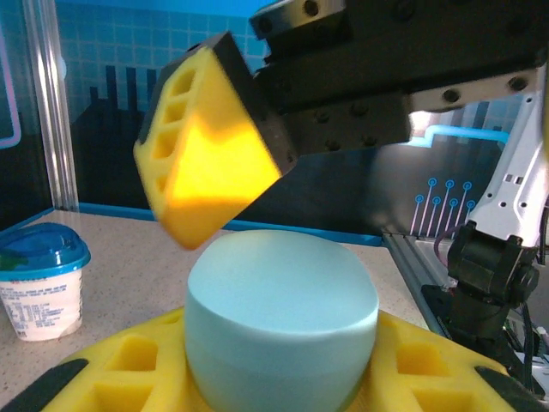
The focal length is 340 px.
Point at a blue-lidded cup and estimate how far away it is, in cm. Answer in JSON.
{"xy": [39, 279], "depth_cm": 33.5}
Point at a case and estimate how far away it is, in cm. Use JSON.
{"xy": [283, 309], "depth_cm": 5.9}
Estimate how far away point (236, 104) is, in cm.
12.0
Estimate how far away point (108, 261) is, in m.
0.540
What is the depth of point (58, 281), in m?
0.347
